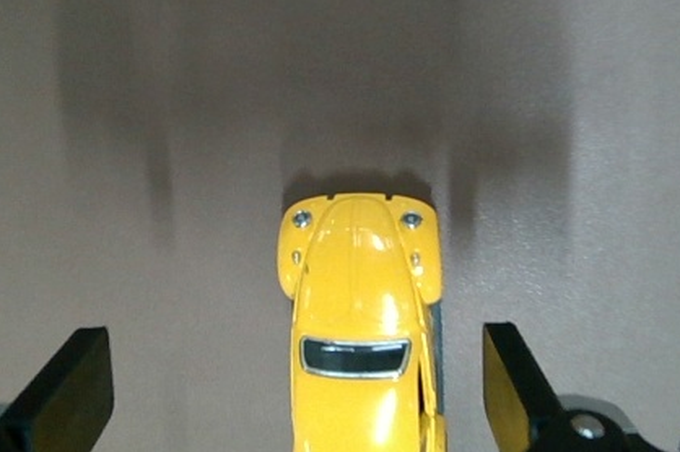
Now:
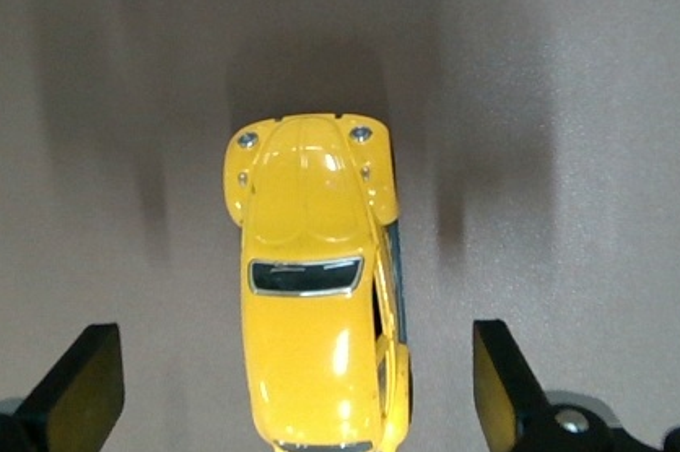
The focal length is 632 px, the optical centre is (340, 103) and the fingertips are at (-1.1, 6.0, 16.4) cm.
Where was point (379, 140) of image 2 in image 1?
[429, 227]
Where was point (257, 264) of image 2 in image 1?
[308, 341]
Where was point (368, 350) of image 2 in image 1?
[412, 430]
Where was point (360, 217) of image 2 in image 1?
[408, 300]
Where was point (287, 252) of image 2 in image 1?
[337, 331]
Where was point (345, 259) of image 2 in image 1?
[393, 341]
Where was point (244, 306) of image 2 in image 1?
[294, 380]
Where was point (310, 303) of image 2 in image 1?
[358, 384]
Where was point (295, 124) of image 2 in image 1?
[347, 204]
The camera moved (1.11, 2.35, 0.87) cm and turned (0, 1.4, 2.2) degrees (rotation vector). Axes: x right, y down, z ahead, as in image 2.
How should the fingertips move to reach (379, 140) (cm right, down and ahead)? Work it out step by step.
Match in image 1: (429, 227)
Lens distortion: small
Without the rotation = (429, 227) rotated by (0, -1.4, -2.2) degrees = (418, 223)
Disparity in y = 223 - 140 = 83 px
Pixels from centre = 223 - 103 = 120 px
Depth = (focal length * move down - pixels from centre * move ahead) / disparity = (632 * 2.35 - 120 * 0.87) / 83 = (1485.2 - 104.4) / 83 = 1380.8 / 83 = 16.6 cm
Right of the camera = (x - centre x) * depth / focal length = (379 - 340) * 16.6 / 632 = 1.0 cm
Down from the camera = (y - centre y) * depth / focal length = (140 - 103) * 16.6 / 632 = 1.0 cm
From the fingertips = (right, down, depth) - fingertips = (1.0, 1.0, 16.6) - (-1.1, 6.0, 16.4) = (2.1, -5.0, 0.2) cm
Between the fingers? no
